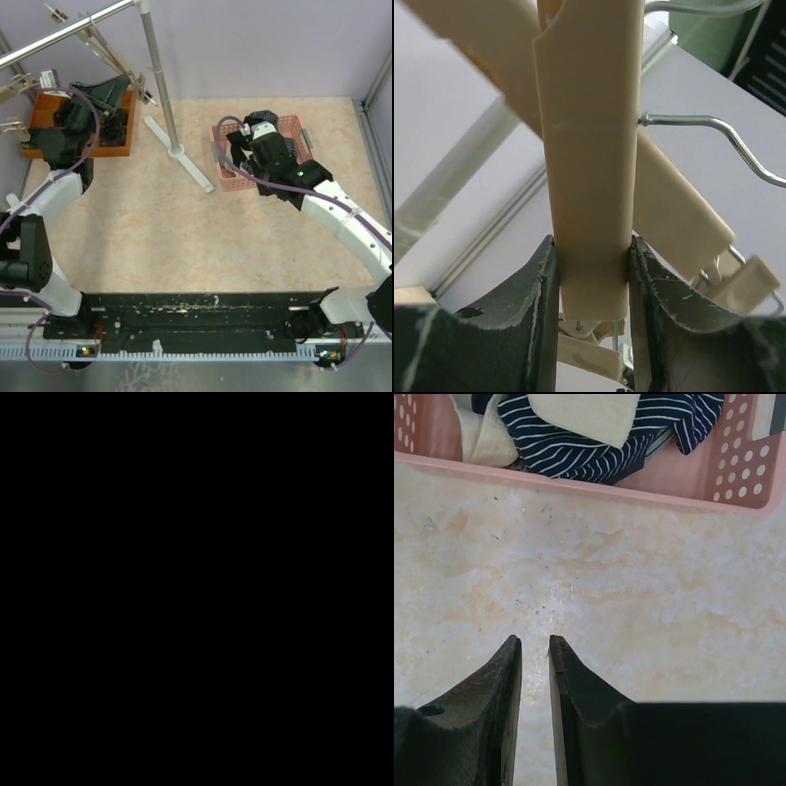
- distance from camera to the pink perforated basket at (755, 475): 11.9 inches.
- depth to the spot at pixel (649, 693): 14.7 inches.
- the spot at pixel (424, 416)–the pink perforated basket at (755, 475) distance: 10.6 inches.
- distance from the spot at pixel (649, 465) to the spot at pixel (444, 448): 7.3 inches.
